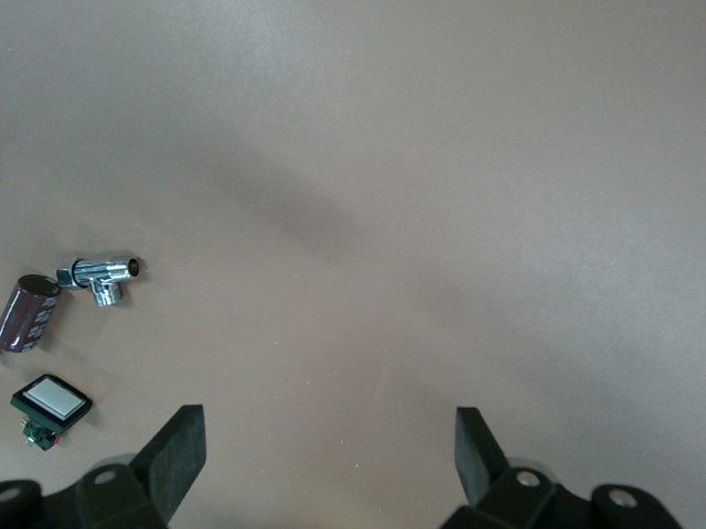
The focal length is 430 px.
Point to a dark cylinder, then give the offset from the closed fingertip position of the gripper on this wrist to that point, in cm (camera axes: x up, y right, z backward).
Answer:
[30, 312], offset (2.8, -25.0, -17.4)

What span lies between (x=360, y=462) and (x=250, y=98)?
11.91 inches

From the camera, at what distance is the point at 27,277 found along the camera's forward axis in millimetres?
340

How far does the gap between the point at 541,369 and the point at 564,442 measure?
0.07 metres

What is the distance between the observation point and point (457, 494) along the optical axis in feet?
1.18

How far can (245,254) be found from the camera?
1.088 feet

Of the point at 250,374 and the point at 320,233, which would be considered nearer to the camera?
the point at 320,233

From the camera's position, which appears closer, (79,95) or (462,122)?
(462,122)

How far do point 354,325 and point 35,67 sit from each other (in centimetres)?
30.8

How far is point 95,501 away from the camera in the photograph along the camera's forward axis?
0.10 metres

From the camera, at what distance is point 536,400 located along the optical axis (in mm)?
332

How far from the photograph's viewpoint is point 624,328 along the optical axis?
0.31 m

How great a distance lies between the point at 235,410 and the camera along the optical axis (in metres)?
0.36

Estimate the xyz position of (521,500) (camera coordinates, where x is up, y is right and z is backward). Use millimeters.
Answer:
(-53, 37, -97)

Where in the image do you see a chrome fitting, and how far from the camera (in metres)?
[102,274], 0.328 metres

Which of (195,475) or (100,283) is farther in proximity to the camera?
(100,283)

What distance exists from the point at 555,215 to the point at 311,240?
0.579 ft

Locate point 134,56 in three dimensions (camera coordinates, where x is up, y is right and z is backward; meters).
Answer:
(0.155, -0.162, -0.308)

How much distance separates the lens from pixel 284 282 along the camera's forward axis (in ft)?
1.09
